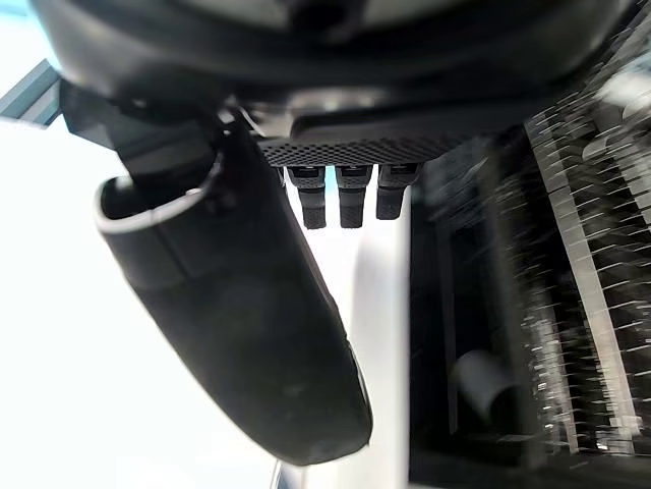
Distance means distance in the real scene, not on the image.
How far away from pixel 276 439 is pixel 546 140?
46.1 cm

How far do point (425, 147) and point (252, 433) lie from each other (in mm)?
81

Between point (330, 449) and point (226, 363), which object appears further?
point (330, 449)

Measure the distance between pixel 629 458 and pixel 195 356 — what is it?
1.124ft

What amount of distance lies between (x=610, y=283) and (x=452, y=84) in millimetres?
361

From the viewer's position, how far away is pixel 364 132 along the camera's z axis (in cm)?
6.0

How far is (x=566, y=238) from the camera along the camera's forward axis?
0.323m

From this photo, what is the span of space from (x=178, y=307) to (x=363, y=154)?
0.058 metres

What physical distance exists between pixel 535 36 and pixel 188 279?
0.065m

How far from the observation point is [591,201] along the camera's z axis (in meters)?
0.345

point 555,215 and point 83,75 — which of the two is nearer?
point 83,75

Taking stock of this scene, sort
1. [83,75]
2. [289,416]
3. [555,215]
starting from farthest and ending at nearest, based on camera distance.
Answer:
[555,215]
[289,416]
[83,75]

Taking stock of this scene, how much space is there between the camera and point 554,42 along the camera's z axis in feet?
0.140

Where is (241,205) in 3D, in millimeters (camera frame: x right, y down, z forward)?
(-15, -8, 53)

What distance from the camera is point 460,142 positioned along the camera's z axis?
7.0 cm

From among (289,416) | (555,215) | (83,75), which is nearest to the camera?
(83,75)

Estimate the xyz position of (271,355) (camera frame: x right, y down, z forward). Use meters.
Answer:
(-0.012, 0.022, 0.064)

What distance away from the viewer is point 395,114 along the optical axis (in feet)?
0.179

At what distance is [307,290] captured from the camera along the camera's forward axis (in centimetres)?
6.4

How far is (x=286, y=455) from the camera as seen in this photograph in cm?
7.9

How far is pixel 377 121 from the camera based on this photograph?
0.185 feet

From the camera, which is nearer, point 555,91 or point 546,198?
point 555,91

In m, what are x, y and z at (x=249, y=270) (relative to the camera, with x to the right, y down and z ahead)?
(-0.015, 0.004, 0.057)
